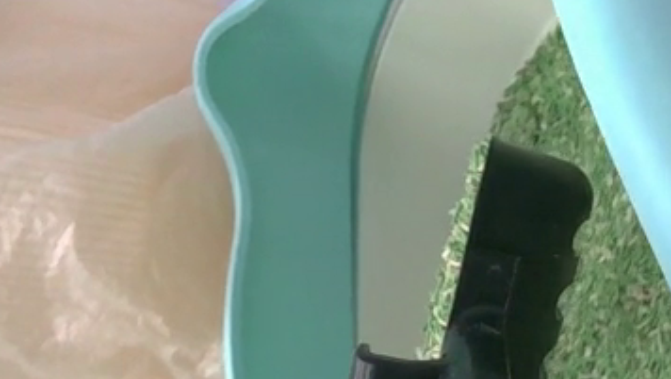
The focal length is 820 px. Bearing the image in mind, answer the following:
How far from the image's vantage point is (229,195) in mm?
412

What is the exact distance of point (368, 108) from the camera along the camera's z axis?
461 millimetres

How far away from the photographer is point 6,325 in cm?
39.8

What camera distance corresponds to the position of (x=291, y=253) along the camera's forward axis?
402 millimetres

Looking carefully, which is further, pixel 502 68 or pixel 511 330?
pixel 502 68

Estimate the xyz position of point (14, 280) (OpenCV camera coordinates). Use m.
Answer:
(-0.141, 0.042, 0.391)

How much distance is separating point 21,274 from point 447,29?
0.239 metres

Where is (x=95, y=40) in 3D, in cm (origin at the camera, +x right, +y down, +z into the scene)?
(-11.8, -7.3, 45.3)

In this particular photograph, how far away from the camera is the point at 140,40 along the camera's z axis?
18.12 inches

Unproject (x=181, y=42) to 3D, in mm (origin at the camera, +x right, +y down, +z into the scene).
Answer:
(-78, -76, 465)

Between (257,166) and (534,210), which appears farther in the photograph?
(257,166)

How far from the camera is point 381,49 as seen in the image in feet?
1.479

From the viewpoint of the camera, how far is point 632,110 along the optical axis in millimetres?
122

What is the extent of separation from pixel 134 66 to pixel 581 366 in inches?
10.47

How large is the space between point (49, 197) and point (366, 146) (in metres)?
0.161

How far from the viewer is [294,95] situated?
435mm

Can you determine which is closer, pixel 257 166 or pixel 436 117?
pixel 257 166

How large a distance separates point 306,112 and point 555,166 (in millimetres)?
271

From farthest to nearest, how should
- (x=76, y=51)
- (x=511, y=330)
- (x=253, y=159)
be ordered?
1. (x=76, y=51)
2. (x=253, y=159)
3. (x=511, y=330)

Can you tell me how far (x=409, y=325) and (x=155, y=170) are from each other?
14.5 centimetres

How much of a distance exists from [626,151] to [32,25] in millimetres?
387

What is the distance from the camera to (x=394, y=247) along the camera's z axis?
0.441 m

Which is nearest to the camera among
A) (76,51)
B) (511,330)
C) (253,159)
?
(511,330)
